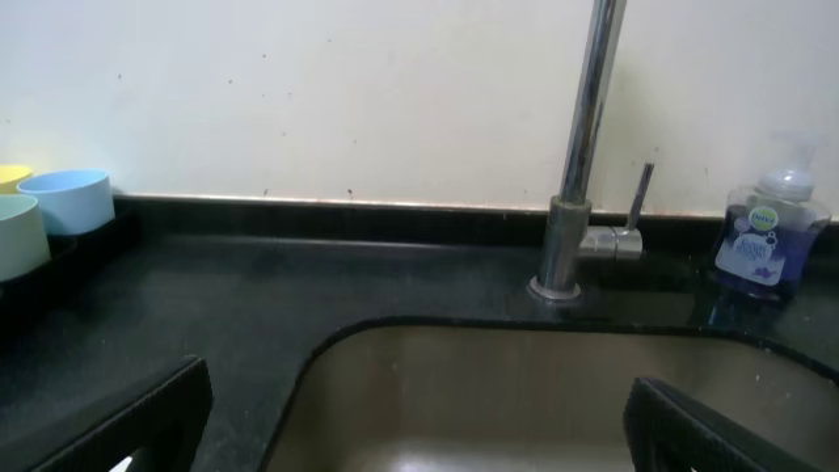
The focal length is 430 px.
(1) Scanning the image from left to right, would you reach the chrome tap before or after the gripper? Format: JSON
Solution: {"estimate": "after"}
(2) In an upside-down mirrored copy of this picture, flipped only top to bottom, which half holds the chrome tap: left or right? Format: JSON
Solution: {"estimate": "right"}
